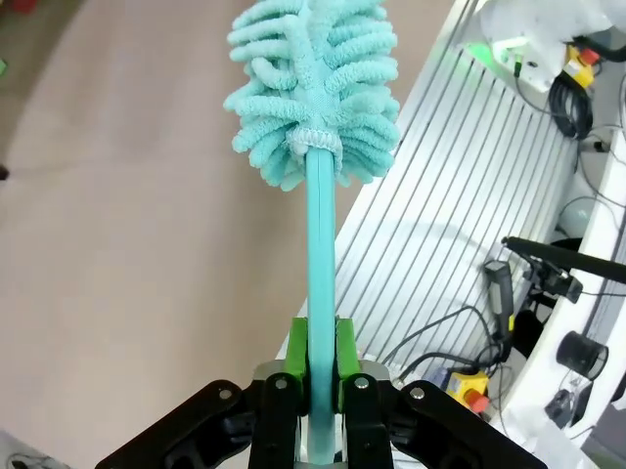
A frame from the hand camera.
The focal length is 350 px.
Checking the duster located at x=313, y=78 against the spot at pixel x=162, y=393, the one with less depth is the duster located at x=313, y=78.
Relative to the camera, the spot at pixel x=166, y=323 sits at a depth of 37.8 centimeters.
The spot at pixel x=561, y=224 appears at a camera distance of 69.0 centimeters.
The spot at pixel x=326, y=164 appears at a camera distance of 11.7 centimeters.
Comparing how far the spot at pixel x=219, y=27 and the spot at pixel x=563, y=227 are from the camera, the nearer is the spot at pixel x=219, y=27.
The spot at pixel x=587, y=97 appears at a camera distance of 63.7 centimeters.
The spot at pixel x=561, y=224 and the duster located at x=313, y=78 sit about 81.5 centimeters from each other.
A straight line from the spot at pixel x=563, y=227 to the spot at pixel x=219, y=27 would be 79.7 centimeters long.
